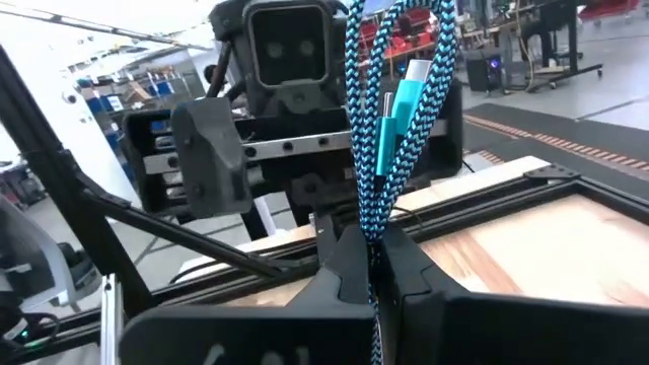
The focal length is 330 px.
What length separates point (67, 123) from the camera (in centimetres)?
350.9

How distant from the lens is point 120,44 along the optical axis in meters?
4.284

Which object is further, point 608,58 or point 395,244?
point 608,58

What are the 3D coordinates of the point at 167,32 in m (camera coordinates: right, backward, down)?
(-2.158, -4.328, -2.009)

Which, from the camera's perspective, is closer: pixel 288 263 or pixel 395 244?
pixel 395 244

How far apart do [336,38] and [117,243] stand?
487 mm

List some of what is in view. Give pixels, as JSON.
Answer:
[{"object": "teal cable", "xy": [398, 96]}]

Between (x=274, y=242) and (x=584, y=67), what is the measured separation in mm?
5219

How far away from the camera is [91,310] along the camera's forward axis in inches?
23.69

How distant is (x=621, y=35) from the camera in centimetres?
446.7

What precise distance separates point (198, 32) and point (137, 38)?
0.767 meters

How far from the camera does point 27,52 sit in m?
3.260

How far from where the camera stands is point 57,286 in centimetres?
152.8

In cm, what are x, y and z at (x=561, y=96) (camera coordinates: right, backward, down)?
(267.9, -372.3, -99.4)

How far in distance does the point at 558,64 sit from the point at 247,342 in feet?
17.874

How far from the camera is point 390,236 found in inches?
3.58

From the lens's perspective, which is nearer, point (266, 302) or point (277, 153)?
point (277, 153)

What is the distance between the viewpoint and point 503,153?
2801 mm
